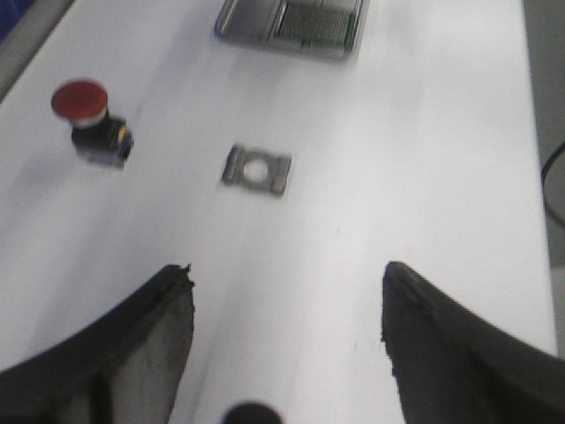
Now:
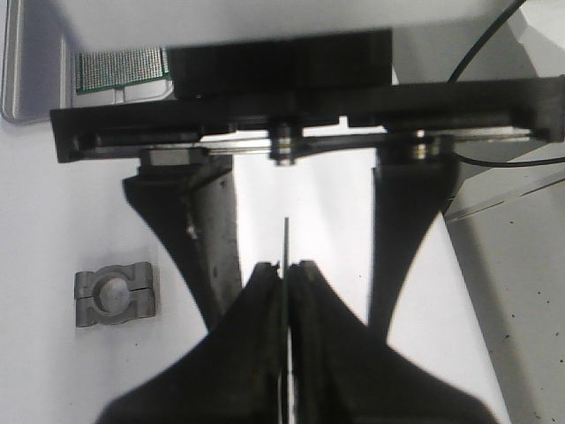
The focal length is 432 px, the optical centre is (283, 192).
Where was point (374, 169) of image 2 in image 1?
moved
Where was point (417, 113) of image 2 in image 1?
moved
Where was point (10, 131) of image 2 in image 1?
[213, 41]
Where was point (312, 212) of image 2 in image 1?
[429, 173]
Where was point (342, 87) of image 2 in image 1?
moved
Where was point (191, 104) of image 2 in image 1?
moved
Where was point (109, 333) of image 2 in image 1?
[243, 196]
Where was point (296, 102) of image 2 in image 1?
moved
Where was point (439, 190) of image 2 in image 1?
moved
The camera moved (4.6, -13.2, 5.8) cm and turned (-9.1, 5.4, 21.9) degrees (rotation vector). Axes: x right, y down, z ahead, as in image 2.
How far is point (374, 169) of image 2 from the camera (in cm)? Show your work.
In image 1: it moved, so can't triangulate
Depth ≈ 12.8 cm
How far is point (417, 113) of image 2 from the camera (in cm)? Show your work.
In image 1: it moved, so can't triangulate
Depth ≈ 12.4 cm
